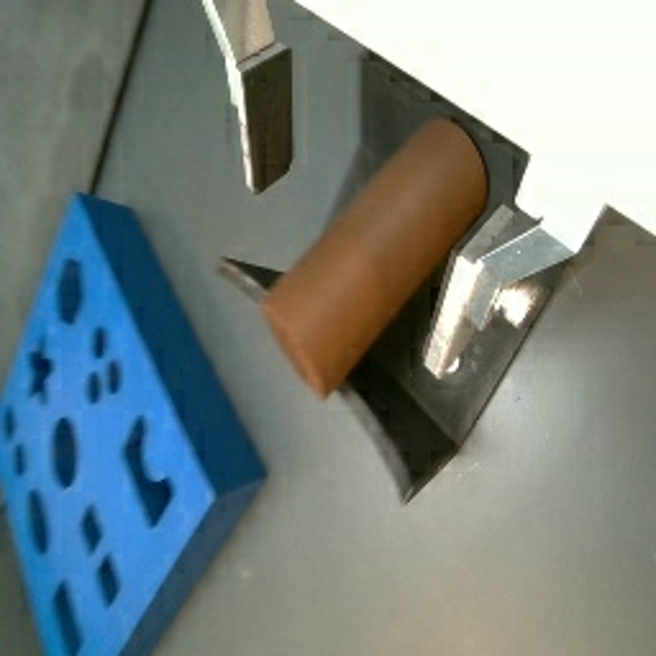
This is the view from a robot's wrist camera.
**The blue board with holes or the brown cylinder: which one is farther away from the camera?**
The blue board with holes.

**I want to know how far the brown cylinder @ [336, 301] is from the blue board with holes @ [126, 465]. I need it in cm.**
20.3 cm.

